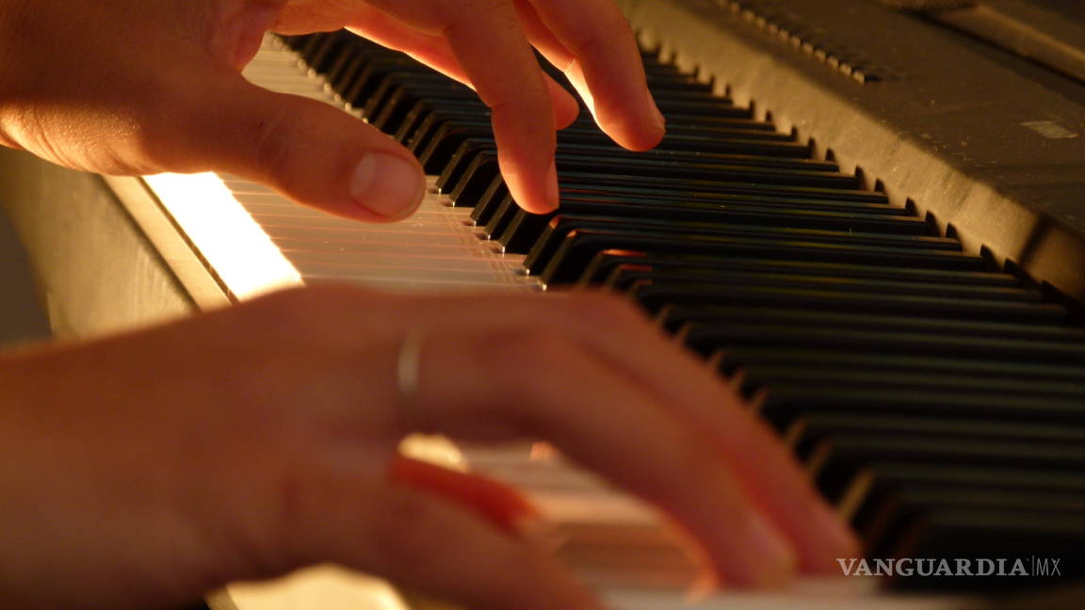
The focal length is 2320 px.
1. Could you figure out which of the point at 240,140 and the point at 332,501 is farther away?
The point at 240,140
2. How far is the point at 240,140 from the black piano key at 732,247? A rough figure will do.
10 cm
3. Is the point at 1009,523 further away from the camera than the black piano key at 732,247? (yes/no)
No
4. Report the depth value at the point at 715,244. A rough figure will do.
44 cm
